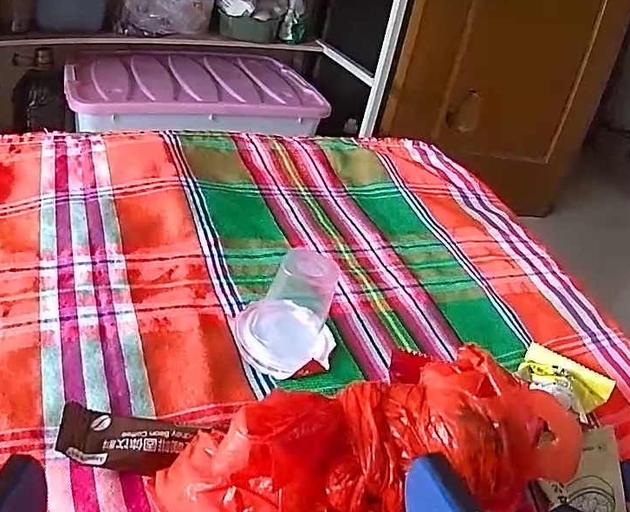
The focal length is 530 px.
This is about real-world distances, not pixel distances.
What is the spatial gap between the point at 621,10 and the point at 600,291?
864 millimetres

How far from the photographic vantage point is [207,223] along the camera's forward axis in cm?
28.9

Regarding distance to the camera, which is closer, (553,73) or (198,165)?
(198,165)

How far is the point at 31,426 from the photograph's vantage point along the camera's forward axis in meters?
0.164

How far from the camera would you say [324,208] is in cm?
34.5

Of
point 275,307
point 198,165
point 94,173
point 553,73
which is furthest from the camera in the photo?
point 553,73

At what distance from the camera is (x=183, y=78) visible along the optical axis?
1.054m

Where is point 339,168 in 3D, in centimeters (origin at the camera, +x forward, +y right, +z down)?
(39.1, 1.9, -6.4)

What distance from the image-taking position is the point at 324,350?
239 mm

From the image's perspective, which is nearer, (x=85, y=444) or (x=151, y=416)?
(x=85, y=444)

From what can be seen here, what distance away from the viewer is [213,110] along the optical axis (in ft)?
3.194

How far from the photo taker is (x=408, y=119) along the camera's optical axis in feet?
4.232

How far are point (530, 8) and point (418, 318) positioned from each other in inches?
49.85

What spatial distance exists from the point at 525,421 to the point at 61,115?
3.913ft

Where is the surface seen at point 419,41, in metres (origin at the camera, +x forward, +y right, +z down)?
(1.167, 0.258, -0.503)

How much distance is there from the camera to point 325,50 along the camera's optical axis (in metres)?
1.243

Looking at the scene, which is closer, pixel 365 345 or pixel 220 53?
pixel 365 345

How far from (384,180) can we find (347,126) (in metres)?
0.878

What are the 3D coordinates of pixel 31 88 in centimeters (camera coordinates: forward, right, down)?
(106.0, -62.9, -40.4)

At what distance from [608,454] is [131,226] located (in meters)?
0.265

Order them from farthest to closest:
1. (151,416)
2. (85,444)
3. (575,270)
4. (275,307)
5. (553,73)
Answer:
(575,270)
(553,73)
(275,307)
(151,416)
(85,444)

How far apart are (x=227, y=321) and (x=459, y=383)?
123 mm

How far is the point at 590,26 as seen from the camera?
1.312 metres
